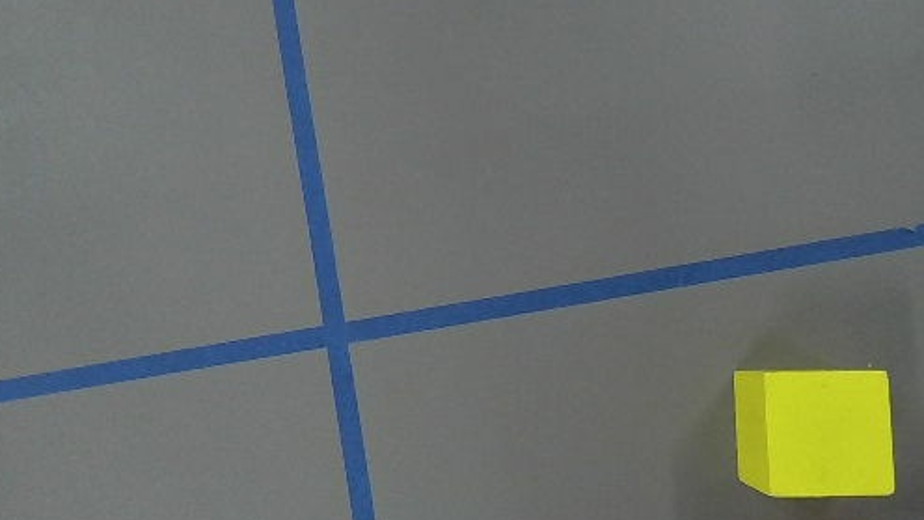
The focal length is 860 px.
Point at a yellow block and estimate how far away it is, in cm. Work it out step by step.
Position in the image: (813, 427)
Endpoints: (736, 434), (891, 434)
Size in the image = 891 - 736 = 155 px
True size: about 6.4 cm
Distance from the camera = focal length * true size / size in the image = 860 * 6.4 / 155 = 35.5 cm
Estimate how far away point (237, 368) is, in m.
0.40
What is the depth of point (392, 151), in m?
0.40
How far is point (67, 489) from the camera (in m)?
0.40
